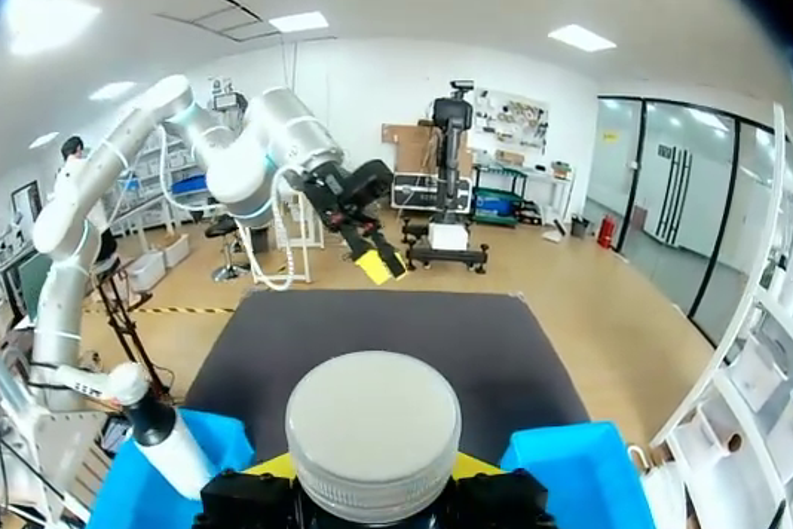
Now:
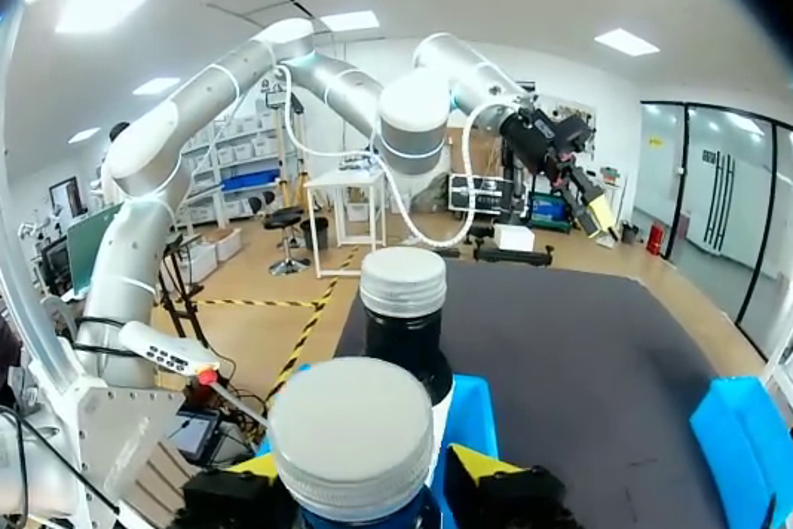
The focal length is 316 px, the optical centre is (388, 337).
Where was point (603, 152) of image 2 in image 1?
[555, 146]
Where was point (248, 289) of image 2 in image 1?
[192, 296]
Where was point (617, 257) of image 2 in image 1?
[565, 251]
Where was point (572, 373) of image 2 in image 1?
hidden
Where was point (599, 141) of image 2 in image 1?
[550, 136]
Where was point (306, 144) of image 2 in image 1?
hidden
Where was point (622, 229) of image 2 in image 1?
[571, 223]
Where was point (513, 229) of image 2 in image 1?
[446, 228]
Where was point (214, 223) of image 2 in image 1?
[165, 227]
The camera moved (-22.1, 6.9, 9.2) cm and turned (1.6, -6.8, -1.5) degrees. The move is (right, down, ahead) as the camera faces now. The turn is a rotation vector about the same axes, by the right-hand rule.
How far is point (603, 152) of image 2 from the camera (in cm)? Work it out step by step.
In image 1: (555, 146)
Lens distortion: too large to triangulate
Depth ≈ 318.0 cm
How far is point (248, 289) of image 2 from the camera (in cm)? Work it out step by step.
In image 1: (192, 296)
Lens distortion: too large to triangulate
Depth ≈ 223.0 cm
